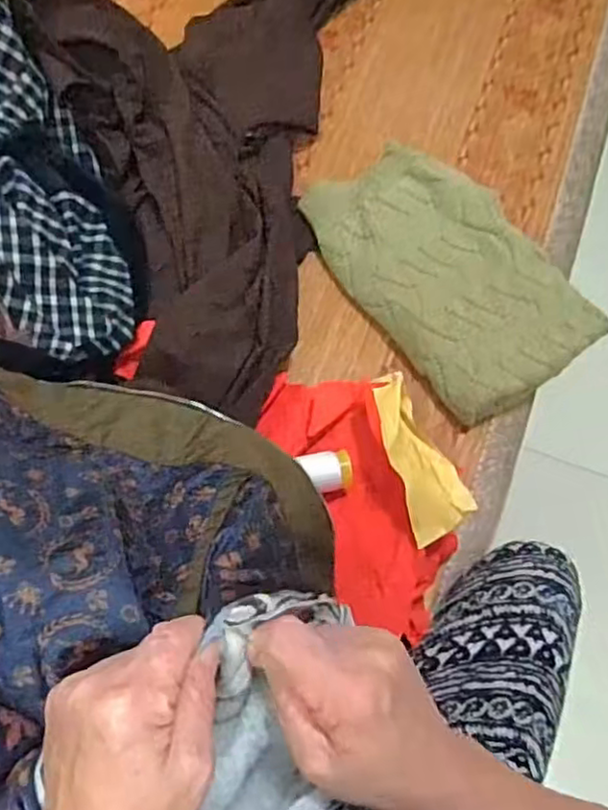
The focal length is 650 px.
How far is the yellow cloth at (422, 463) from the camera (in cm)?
64.5
